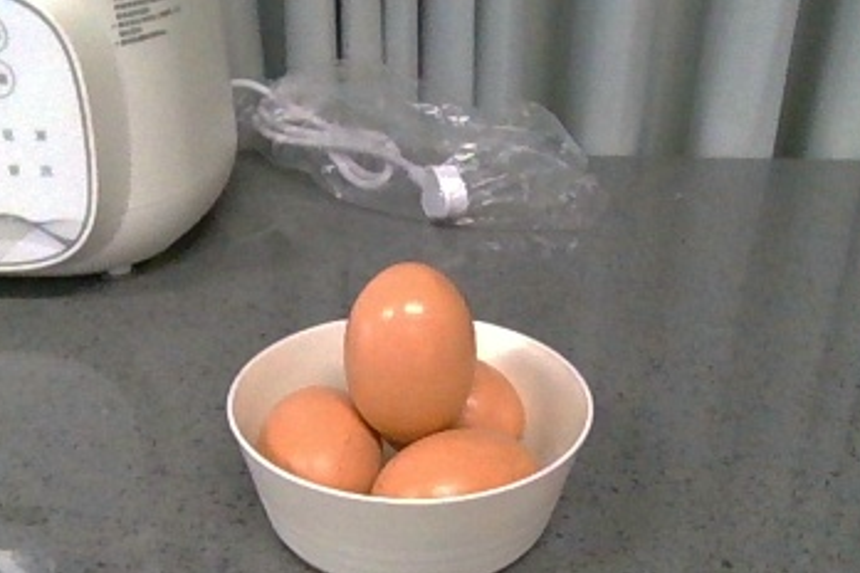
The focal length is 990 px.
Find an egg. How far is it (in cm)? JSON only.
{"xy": [408, 327], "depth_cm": 30.3}
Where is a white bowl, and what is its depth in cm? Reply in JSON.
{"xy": [386, 544], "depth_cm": 28.9}
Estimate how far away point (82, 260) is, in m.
0.487
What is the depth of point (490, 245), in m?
0.569
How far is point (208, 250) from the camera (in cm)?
55.9
